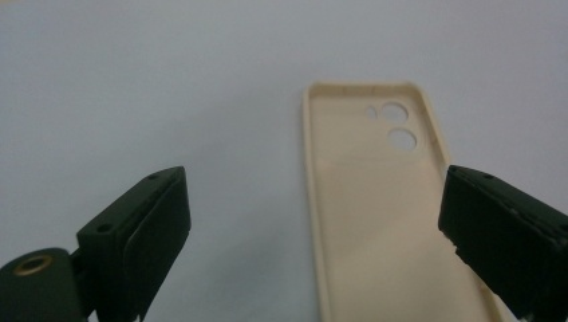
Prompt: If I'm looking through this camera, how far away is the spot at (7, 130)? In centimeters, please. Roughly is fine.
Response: 18 centimeters

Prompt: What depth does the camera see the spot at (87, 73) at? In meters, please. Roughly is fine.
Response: 0.20 meters

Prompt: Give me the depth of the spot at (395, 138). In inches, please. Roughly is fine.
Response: 7 inches

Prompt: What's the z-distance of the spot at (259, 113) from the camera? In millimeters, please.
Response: 193 millimeters

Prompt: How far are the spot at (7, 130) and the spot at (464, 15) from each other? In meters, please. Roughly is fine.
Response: 0.36 meters

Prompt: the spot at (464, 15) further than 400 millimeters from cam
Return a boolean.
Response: false

